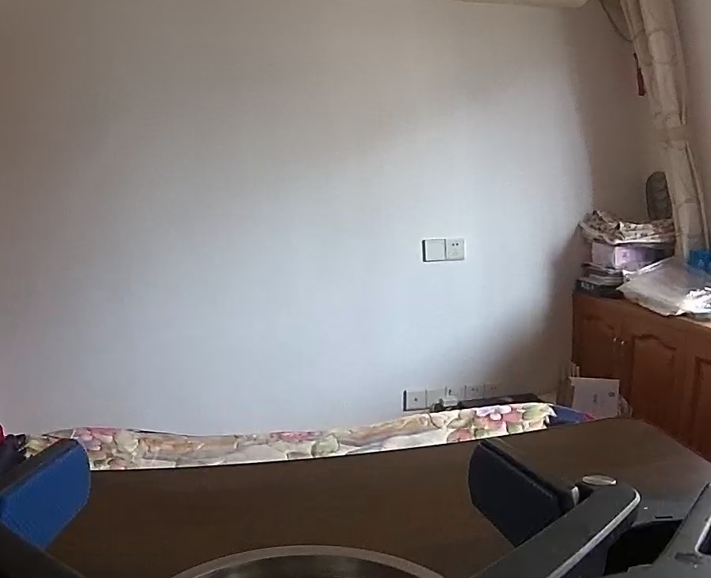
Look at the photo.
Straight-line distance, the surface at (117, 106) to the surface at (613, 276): 1.92 m.
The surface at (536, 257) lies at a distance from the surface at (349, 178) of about 0.79 m.
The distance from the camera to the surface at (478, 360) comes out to 2.26 m.
